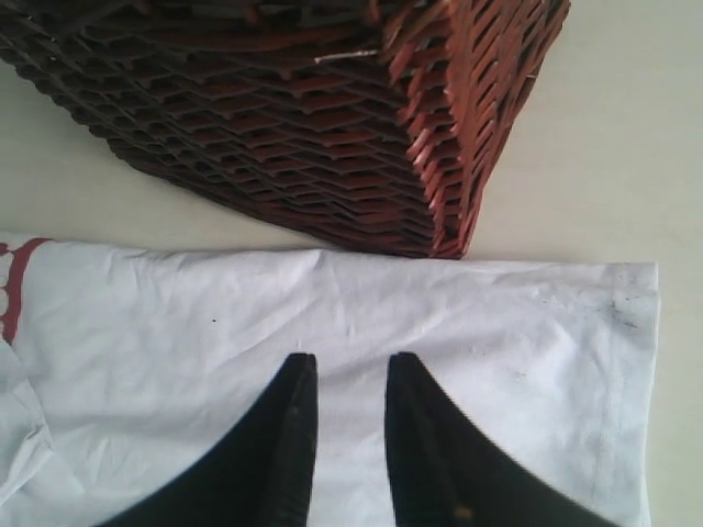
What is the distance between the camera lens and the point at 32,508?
1.094 feet

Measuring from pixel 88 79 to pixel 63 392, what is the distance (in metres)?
0.21

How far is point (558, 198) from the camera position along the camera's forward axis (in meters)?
0.34

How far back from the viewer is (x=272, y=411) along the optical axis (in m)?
0.09

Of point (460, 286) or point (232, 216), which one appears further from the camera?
point (232, 216)

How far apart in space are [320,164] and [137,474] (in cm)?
22.8

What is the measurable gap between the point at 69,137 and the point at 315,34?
1.285 feet

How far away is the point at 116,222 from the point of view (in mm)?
418

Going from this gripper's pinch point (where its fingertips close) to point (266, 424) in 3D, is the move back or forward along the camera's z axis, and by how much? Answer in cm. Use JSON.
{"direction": "back", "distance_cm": 3.5}

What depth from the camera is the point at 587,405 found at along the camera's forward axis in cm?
28.1

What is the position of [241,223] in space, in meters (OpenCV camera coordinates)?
(-0.078, -0.014, 0.390)

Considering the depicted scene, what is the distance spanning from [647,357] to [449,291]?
0.10m

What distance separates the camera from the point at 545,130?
35.6 centimetres

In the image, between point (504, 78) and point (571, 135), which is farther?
point (571, 135)

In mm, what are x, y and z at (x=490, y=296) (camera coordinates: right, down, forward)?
(80, 31, 309)

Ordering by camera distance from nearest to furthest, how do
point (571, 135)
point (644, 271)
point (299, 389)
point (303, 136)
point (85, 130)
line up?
point (299, 389), point (303, 136), point (644, 271), point (571, 135), point (85, 130)

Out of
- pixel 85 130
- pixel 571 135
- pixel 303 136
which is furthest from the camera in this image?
pixel 85 130

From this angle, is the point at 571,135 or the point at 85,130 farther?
the point at 85,130

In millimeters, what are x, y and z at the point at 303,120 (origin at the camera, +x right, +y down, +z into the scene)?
(-18, -47, 209)

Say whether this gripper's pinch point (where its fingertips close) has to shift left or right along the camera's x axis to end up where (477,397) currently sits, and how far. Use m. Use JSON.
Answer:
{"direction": "right", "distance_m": 0.068}

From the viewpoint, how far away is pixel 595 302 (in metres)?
0.29

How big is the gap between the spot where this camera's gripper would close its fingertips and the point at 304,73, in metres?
0.11

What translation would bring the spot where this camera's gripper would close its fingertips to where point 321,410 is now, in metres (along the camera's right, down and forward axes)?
(-0.018, 0.064, 0.194)

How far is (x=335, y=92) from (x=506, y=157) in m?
0.20

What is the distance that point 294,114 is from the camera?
209mm

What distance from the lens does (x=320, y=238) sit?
36.6cm

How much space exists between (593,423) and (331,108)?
0.682 feet
